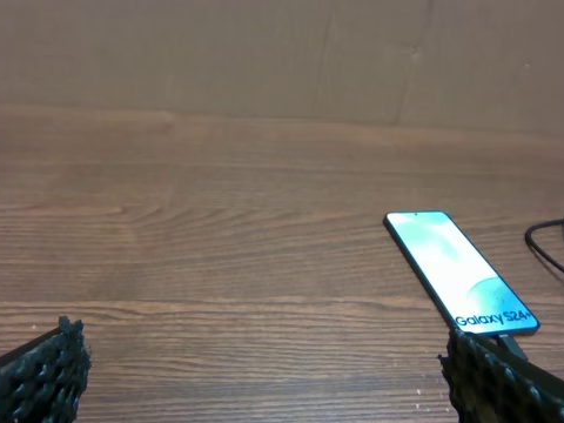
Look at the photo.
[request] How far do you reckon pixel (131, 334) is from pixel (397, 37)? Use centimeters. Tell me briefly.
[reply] The 3D distance between pixel (131, 334) and pixel (397, 37) comes to 54.4 centimeters.
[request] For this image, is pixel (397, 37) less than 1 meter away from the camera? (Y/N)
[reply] Y.
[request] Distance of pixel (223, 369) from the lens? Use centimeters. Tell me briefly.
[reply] From the viewpoint of this photo, pixel (223, 369) is 25.9 centimeters away.
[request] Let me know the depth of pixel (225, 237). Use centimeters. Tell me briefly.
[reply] Pixel (225, 237) is at a depth of 36.7 centimeters.
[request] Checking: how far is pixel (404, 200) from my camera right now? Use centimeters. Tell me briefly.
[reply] From the lens, pixel (404, 200) is about 45.9 centimeters away.
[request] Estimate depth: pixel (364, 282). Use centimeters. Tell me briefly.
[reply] The estimated depth of pixel (364, 282) from the camera is 34.2 centimeters.
